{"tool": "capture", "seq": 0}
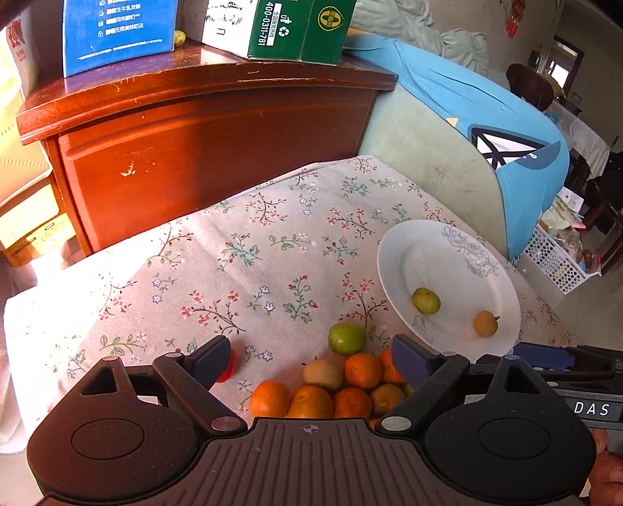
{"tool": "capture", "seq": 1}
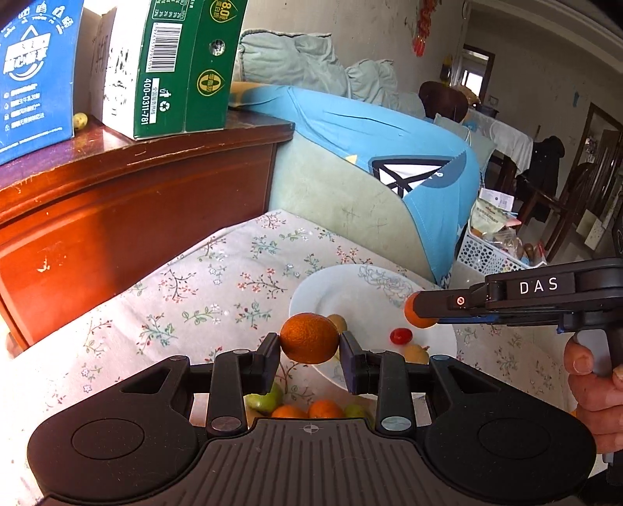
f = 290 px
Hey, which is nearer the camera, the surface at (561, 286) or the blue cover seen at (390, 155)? the surface at (561, 286)
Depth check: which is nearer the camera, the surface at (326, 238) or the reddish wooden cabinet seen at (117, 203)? the reddish wooden cabinet seen at (117, 203)
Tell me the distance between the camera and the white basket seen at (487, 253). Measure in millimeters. 1103 millimeters
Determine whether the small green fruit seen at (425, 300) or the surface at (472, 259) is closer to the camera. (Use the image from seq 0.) the small green fruit seen at (425, 300)
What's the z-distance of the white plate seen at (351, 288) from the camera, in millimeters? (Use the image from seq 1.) 372 millimeters
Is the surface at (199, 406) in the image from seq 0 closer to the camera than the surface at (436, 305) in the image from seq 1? yes
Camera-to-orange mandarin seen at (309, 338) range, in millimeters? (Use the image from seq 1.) 142 millimeters
